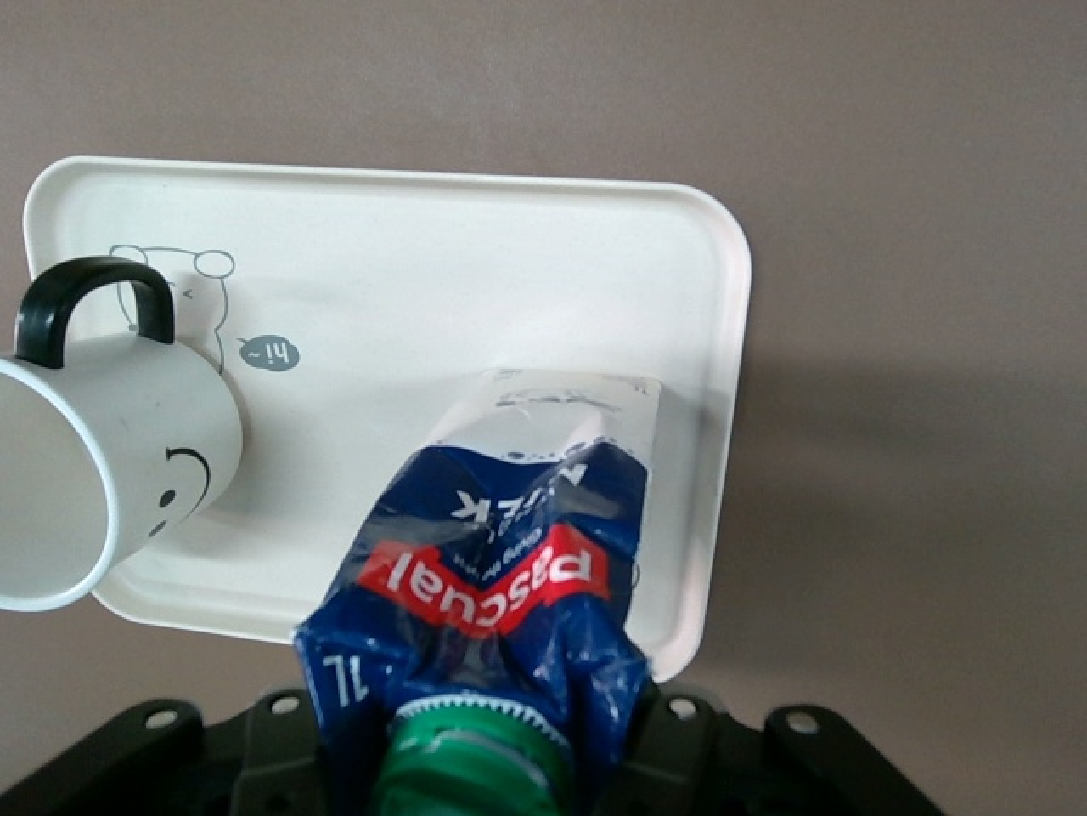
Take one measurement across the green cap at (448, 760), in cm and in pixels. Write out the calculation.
Physical span ≈ 2.6 cm
Opposite edges: (384, 760), (564, 760)
Apparent span = 564 - 384 = 180 px
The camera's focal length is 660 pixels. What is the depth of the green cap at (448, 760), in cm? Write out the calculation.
Depth = focal length · physical span / apparent span = 660 · 2.6 / 180 = 9.5 cm
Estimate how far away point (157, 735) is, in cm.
10.2
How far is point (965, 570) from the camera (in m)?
0.28
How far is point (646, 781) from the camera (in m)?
0.09
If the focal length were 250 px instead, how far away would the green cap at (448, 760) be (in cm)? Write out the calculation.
Depth = focal length · physical span / apparent span = 250 · 2.6 / 180 = 3.6 cm
